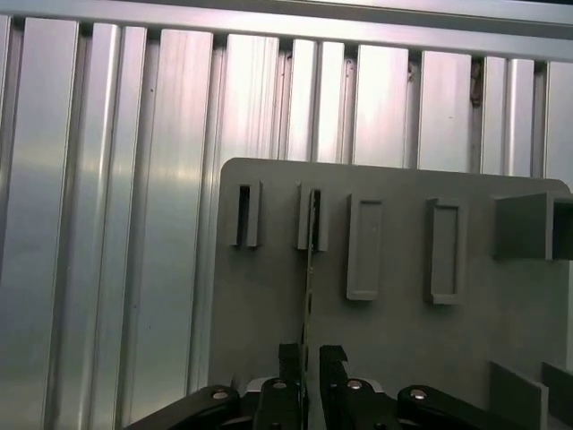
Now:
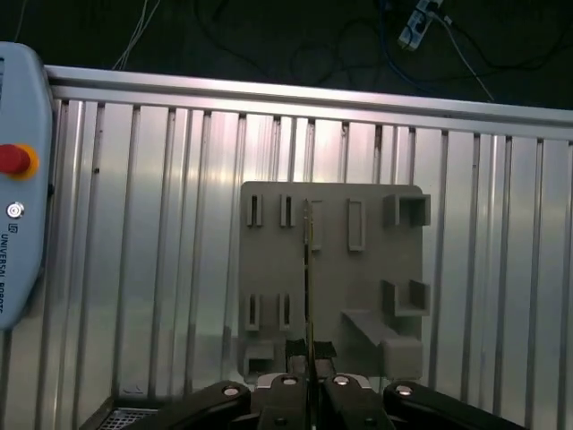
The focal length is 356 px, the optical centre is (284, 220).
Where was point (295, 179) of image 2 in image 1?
[321, 162]
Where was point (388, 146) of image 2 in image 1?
[494, 99]
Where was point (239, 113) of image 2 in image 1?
[214, 33]
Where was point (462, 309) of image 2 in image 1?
out of view
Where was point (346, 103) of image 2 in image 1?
[416, 14]
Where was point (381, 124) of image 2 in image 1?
[483, 56]
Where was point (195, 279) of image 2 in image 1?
[127, 353]
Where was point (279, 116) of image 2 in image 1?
[291, 41]
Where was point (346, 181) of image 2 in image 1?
[417, 167]
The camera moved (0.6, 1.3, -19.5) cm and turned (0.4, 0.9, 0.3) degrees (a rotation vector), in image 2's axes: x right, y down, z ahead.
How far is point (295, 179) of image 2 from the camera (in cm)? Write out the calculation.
Same point in image 1: (321, 162)
Lens distortion: small
Without the rotation = (321, 162) rotated by (-0.4, -0.9, -0.3) degrees = (315, 164)
Disparity in x = 315 - 295 = 20 px
Pixels from centre = 315 - 284 = 31 px
Depth = (focal length · move right - pixels from centre · move ahead) / disparity = (356 · 0.6 - 31 · (-19.5)) / 20 = (213.6 - (-604.5)) / 20 = 818.1 / 20 = 40.9 cm
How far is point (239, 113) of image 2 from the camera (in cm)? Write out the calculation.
Same point in image 1: (214, 33)
Lens distortion: small
Without the rotation = (214, 33) rotated by (-0.4, -0.9, -0.3) degrees = (207, 36)
Disparity in y = 36 - 113 = -77 px
Pixels from centre = 36 - 220 = -184 px
Depth = (focal length · move down - pixels from centre · move ahead) / disparity = (356 · 1.3 - (-184) · (-19.5)) / (-77) = (462.8 - 3588) / (-77) = -3125.2 / (-77) = 40.6 cm
